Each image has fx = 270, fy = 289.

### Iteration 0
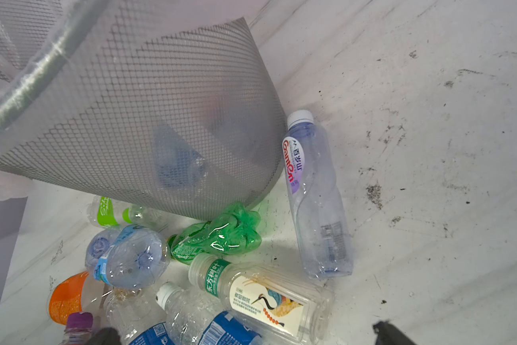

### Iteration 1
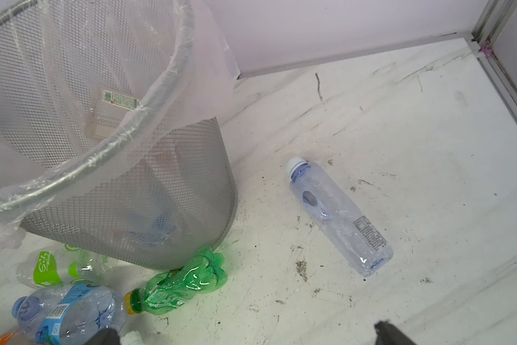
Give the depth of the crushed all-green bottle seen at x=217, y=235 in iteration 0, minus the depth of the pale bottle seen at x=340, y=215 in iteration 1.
-5.8 cm

